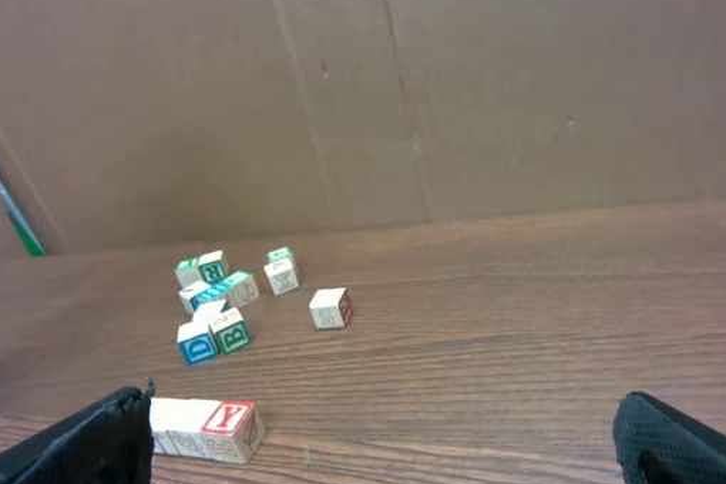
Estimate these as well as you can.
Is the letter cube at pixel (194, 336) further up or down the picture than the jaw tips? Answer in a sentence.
The letter cube at pixel (194, 336) is further up in the picture.
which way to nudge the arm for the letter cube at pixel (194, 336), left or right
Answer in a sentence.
To reach the letter cube at pixel (194, 336), the hand has to go left.
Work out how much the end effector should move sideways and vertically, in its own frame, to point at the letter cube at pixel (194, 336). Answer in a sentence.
The in-plane displacement from the gripper axis to the letter cube at pixel (194, 336) amounts to 19.9 centimeters left and 19.9 centimeters down.
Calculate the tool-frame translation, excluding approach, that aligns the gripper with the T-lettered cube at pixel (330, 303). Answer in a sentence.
The alignment correction needed for the T-lettered cube at pixel (330, 303) in the end effector's frame is 6.5 centimeters left and 17.1 centimeters down.
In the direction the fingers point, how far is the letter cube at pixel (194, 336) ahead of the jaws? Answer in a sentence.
Depth-wise, along the approach, the letter cube at pixel (194, 336) lies in front of the fingers by 30.0 centimeters.
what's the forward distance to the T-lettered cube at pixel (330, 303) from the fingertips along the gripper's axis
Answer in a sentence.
Counting only the direction the gripper points, the T-lettered cube at pixel (330, 303) is ahead of the jaw tips by 31.7 centimeters.
